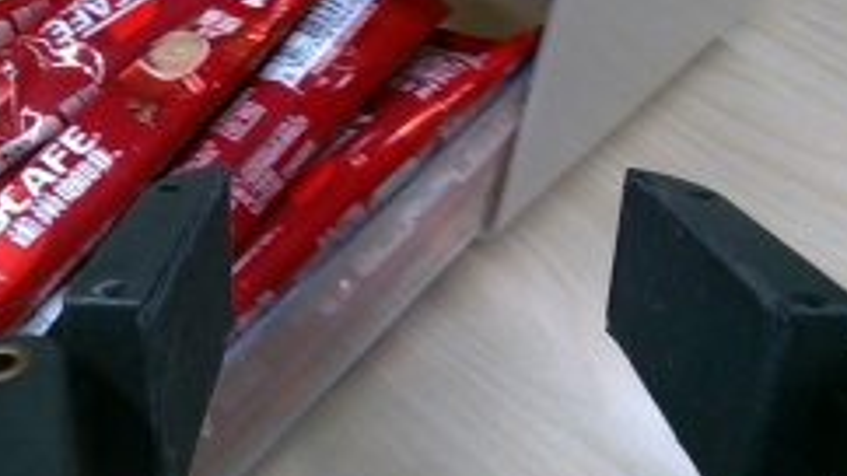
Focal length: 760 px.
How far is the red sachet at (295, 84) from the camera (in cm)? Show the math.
Actual span ≈ 2.1 cm
Endpoints: (270, 62), (341, 125)
Span in the image = sqrt((341 - 270)^2 + (125 - 62)^2) = 95 px
Distance = focal length * actual span / span in the image = 760 * 2.1 / 95 = 16.8 cm
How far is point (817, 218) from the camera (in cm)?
23.5
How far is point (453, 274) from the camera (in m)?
0.220
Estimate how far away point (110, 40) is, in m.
0.175
